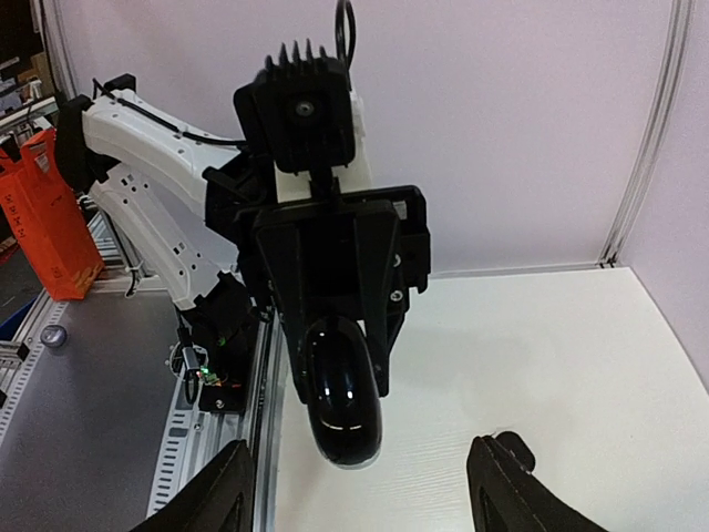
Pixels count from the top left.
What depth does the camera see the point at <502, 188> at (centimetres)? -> The point at <502, 188> sits about 63.3 centimetres away.
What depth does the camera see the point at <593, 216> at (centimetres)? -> The point at <593, 216> sits about 67.9 centimetres away.
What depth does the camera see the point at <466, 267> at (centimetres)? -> The point at <466, 267> sits about 74.7 centimetres away.
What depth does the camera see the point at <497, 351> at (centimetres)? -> The point at <497, 351> sits about 54.4 centimetres away.
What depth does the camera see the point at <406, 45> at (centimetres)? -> The point at <406, 45> sits about 47.2 centimetres away.
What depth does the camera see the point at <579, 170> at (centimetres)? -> The point at <579, 170> sits about 60.9 centimetres away.
